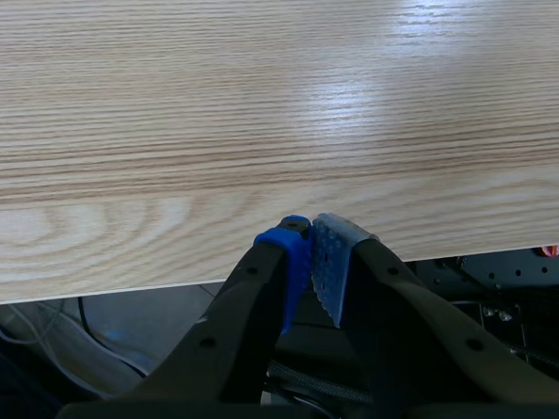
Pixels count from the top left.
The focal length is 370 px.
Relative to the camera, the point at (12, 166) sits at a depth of 14 centimetres.
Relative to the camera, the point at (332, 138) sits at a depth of 16 centimetres.
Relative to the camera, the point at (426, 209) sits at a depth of 15 centimetres.
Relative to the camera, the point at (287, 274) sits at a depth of 11 centimetres.
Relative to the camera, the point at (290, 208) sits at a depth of 15 centimetres.
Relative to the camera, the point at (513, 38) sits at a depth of 17 centimetres.
